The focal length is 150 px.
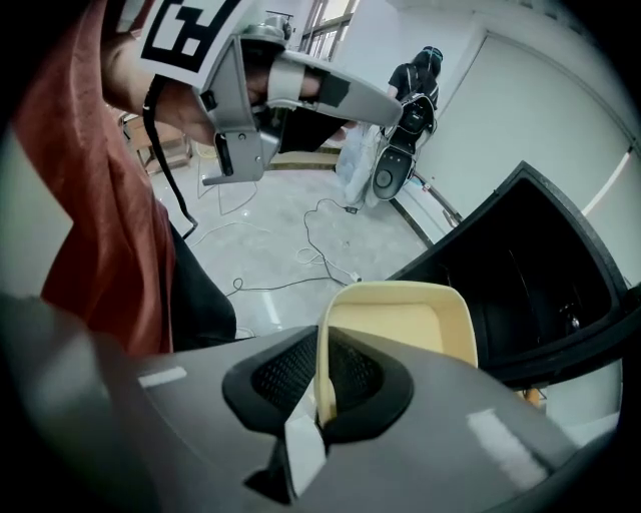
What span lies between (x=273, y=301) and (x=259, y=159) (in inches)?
34.16

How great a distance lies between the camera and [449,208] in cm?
140.2

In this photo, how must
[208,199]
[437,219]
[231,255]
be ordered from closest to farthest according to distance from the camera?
[231,255], [208,199], [437,219]

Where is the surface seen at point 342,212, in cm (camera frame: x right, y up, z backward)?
(19.8, 40.5, -147.9)

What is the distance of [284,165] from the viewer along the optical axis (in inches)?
63.11

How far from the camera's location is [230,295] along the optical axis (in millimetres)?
812

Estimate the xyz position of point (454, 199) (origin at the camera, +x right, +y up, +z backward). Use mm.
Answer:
(1502, 608, -1342)

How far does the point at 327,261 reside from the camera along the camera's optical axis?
1125mm

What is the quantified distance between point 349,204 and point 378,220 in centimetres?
36.3

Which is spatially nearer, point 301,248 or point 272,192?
point 301,248

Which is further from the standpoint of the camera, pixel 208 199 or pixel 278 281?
pixel 208 199

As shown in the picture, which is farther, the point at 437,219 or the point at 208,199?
the point at 437,219

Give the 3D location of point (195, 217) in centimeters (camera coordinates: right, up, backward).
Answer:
(-102.9, 28.7, -100.1)

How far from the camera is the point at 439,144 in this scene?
4.026ft

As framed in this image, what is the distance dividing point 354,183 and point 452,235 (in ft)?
4.180

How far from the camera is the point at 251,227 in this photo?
110.0 centimetres

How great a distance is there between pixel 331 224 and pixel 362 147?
94.5 centimetres

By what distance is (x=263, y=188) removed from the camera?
4.505ft

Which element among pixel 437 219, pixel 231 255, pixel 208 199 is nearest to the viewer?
pixel 231 255

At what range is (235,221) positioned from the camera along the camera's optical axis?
1088 mm

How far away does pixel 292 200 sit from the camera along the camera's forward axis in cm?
138.1

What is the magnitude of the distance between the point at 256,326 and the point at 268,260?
1.432 feet

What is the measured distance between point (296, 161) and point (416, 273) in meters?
1.770
